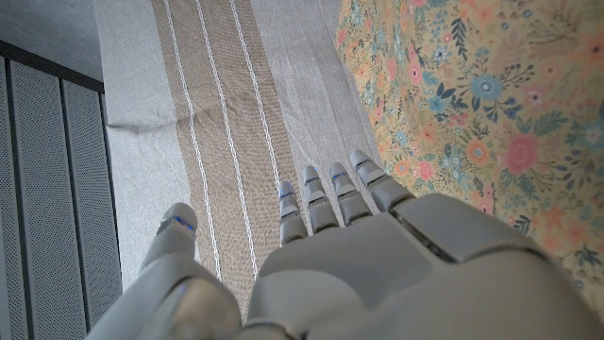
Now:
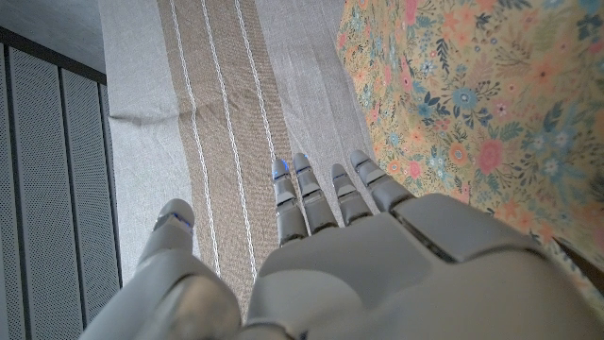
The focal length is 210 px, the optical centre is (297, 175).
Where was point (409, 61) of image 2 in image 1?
[418, 50]
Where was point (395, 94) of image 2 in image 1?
[402, 89]
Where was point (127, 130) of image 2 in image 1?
[125, 139]
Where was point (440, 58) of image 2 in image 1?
[456, 42]
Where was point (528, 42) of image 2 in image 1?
[575, 10]
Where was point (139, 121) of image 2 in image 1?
[137, 129]
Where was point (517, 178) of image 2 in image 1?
[561, 179]
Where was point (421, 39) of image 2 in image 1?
[433, 21]
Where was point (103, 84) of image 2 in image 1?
[102, 94]
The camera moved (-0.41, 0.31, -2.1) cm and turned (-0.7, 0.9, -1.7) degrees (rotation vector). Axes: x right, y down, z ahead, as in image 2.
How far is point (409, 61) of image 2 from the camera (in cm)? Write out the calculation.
In image 1: (418, 50)
Lens distortion: small, but non-square pixels can throw off triangulation
Depth ≈ 18.5 cm
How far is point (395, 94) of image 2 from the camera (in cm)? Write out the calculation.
In image 1: (402, 89)
Lens distortion: small, but non-square pixels can throw off triangulation
Depth ≈ 24.9 cm
